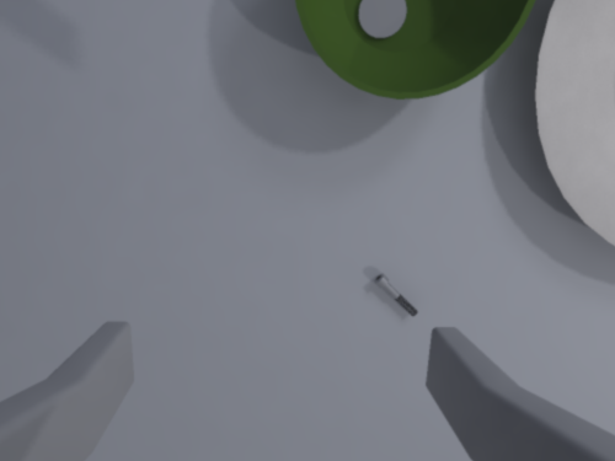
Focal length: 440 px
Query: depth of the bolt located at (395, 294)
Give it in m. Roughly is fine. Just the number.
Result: 0.27
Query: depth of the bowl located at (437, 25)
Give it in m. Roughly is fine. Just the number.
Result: 0.23
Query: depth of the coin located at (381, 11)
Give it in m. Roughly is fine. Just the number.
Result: 0.23
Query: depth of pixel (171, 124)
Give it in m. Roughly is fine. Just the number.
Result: 0.25
